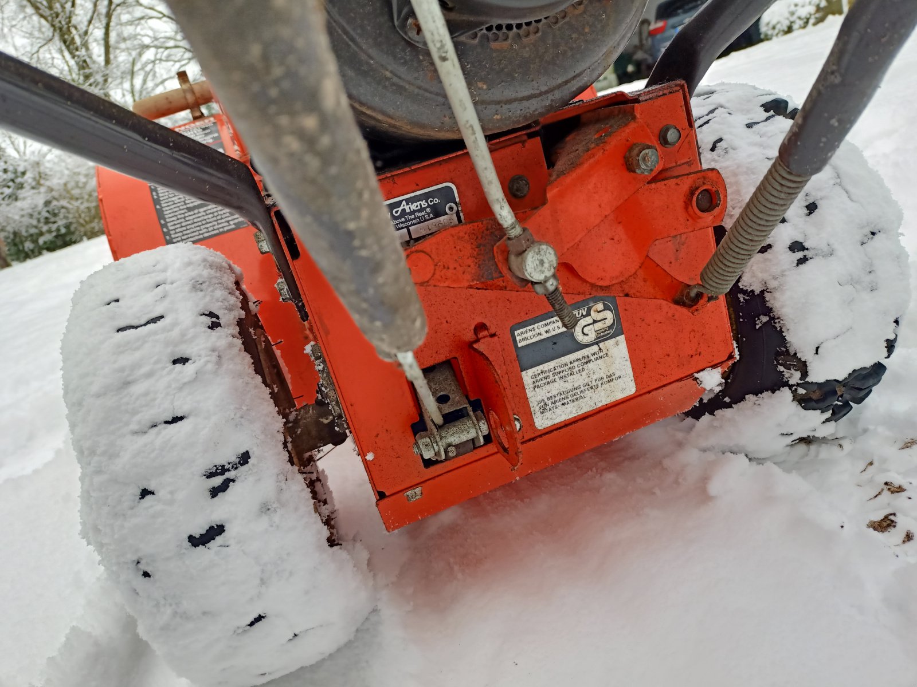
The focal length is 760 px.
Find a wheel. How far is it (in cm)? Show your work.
Pixel: (800, 279)
Edge pixels: (784, 98), (817, 433)
Apparent size = sqrt((817 - 784)^2 + (433 - 98)^2) = 337 px
Physical size: about 32.7 cm
Distance = focal length * physical size / apparent size = 760 * 32.7 / 337 = 73.7 cm
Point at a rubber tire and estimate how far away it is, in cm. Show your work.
Pixel: (763, 323)
Edge pixels: (744, 87), (799, 439)
Apparent size = sqrt((799 - 744)^2 + (439 - 87)^2) = 356 px
Physical size: about 35.5 cm
Distance = focal length * physical size / apparent size = 760 * 35.5 / 356 = 75.8 cm
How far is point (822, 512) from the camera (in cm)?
70.9
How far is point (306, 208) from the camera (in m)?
0.364
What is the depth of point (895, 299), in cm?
73.1
